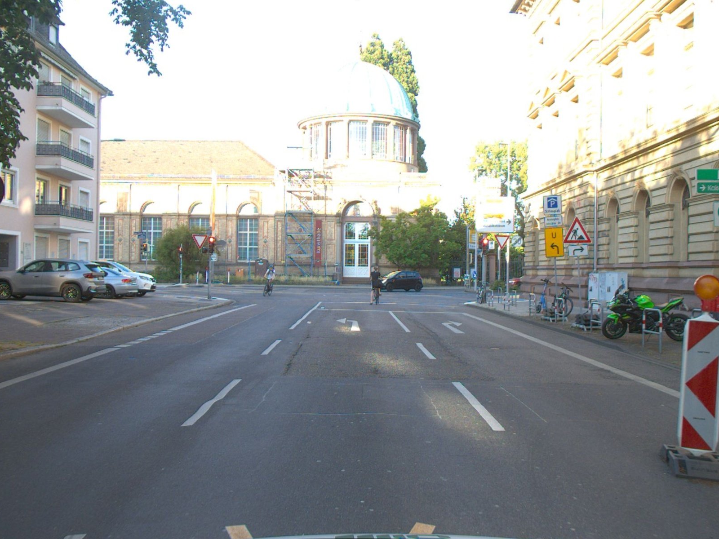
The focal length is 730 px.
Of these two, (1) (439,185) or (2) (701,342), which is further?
(1) (439,185)

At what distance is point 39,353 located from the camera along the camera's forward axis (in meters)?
13.9

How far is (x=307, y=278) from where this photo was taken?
68.3m

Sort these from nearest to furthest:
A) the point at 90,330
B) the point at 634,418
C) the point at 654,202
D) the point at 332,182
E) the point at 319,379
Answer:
the point at 634,418
the point at 319,379
the point at 90,330
the point at 654,202
the point at 332,182

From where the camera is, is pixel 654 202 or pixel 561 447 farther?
pixel 654 202

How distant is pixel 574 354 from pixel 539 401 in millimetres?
6101

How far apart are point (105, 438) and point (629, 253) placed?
2391 centimetres

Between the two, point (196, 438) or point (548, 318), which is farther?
point (548, 318)

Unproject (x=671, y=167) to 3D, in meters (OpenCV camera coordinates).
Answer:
(10.21, -3.18, 23.79)

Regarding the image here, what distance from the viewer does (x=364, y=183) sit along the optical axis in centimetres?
7164

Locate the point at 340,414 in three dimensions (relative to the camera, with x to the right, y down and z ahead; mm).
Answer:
(-203, 1503, 7891)

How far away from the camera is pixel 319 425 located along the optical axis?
7.36 metres

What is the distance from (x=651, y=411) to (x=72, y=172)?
3243 cm

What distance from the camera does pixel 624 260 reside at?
27.8m

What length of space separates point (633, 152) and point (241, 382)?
20.6m

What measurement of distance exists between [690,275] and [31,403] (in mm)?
19570

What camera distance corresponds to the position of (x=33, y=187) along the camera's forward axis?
3355 centimetres

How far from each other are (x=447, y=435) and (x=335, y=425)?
117 centimetres

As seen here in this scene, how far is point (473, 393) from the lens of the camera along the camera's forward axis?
9.36 meters

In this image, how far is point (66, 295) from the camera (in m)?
28.1

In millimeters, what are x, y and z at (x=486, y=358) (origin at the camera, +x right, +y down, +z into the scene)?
(2335, 1562, 13328)

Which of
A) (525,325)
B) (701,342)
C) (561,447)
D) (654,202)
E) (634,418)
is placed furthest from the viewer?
(654,202)

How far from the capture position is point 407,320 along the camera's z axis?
2364 cm
